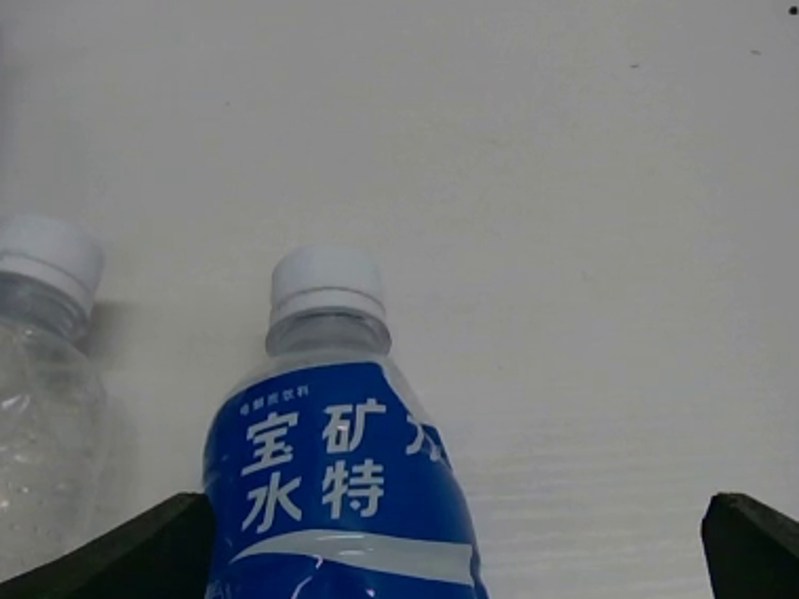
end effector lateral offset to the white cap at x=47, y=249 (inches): 4.2 left
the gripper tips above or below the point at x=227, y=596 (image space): above
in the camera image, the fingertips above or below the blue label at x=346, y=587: above
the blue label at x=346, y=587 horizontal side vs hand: left
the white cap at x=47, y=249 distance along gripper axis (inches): 3.5
